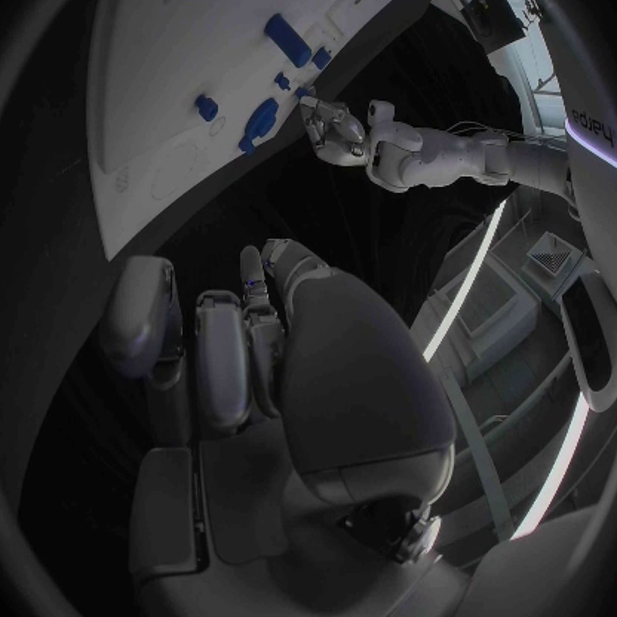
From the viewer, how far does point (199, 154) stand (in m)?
0.183

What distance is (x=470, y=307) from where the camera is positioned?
1827 mm

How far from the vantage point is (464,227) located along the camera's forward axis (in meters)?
1.124

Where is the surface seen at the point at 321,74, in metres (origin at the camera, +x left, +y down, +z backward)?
(-0.030, -0.374, -0.291)

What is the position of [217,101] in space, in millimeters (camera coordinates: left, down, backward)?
(76, -139, -120)

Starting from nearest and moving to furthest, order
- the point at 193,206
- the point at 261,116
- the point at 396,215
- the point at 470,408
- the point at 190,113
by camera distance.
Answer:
the point at 190,113 → the point at 261,116 → the point at 193,206 → the point at 396,215 → the point at 470,408

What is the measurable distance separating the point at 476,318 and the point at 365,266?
5.983 ft

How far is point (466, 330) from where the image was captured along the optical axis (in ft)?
5.856

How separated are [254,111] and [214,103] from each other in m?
0.152

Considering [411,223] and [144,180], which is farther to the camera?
[411,223]

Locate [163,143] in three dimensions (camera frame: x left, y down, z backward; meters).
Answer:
(0.119, -0.109, -0.115)

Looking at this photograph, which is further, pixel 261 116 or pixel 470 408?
pixel 470 408

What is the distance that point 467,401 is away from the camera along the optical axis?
1.618 metres

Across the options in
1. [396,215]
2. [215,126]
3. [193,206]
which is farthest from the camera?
[396,215]

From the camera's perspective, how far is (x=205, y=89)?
0.096 metres

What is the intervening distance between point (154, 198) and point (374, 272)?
905mm

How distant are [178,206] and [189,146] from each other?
115 millimetres

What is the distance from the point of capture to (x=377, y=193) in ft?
2.710

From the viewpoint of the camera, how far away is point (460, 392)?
148.2 cm

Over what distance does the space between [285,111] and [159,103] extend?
0.332 meters

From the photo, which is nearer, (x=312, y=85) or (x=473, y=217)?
(x=312, y=85)

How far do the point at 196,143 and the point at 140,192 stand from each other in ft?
0.240

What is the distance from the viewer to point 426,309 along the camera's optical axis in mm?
2150
